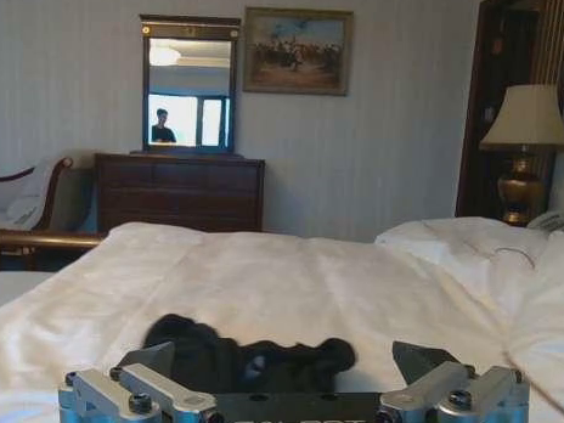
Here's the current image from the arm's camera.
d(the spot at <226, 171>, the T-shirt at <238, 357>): 2.77 meters
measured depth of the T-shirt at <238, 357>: 0.57 meters
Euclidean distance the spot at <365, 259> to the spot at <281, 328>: 0.66 meters
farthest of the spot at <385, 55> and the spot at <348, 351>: the spot at <385, 55>
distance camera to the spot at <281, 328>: 0.84 meters
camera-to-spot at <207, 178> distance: 3.29 meters
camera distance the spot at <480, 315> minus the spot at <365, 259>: -0.45 meters
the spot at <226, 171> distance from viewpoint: 3.29 meters
